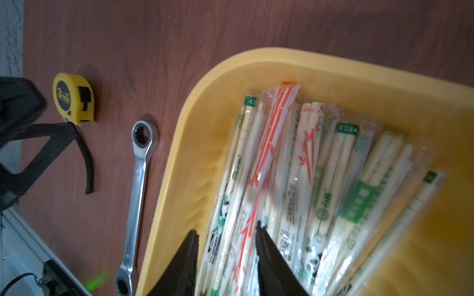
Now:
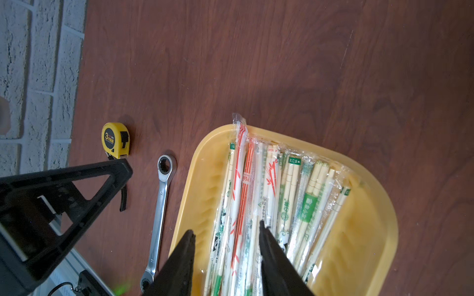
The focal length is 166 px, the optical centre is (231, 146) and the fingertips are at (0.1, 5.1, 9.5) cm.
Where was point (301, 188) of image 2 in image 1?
[351, 173]
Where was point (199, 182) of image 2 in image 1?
[190, 157]
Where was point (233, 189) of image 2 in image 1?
[244, 169]
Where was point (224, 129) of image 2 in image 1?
[235, 64]
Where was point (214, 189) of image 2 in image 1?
[214, 169]
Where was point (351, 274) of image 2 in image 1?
out of view
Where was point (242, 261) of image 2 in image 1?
[250, 273]
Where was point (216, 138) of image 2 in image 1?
[219, 84]
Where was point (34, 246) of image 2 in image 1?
out of view
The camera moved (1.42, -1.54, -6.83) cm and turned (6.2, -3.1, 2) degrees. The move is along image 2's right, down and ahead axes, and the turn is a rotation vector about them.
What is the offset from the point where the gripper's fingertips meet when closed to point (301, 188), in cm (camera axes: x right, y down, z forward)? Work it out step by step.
In image 1: (351, 173)
Lens distortion: small
Without the rotation = (351, 173) rotated by (-6.2, 3.1, -2) degrees = (370, 189)
Disparity in x = 370 − 301 = 69 px
Pixels from centre = 370 − 231 = 139 px
Depth = (focal length × move right − pixels from centre × move ahead) ÷ disparity = (166 × 1.42 − 139 × (-6.83)) ÷ 69 = (235.72 − (-949.37)) ÷ 69 = 1185.09 ÷ 69 = 17.2 cm
Right of the camera ≈ 7.3 cm
Down from the camera ≈ 4.0 cm
From the fingertips = (right, down, depth) − fingertips = (7.3, 4.0, 17.2) − (0.1, 5.1, 9.5) = (7.2, -1.1, 7.7) cm
Would the fingertips close on that exact spot? no
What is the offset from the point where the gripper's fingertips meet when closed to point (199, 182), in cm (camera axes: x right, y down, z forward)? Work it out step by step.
In image 1: (190, 157)
Lens distortion: small
Without the rotation = (190, 157) rotated by (-6.2, 3.1, -2) degrees = (200, 176)
Disparity in y = 176 − 182 = -6 px, too small to triangulate
Depth by eye ≈ 18.5 cm
Right of the camera ≈ -3.5 cm
Down from the camera ≈ 3.7 cm
From the fingertips = (right, down, depth) − fingertips = (-3.5, 3.7, 18.5) − (0.1, 5.1, 9.5) = (-3.6, -1.4, 9.0) cm
Would the fingertips close on that exact spot? no
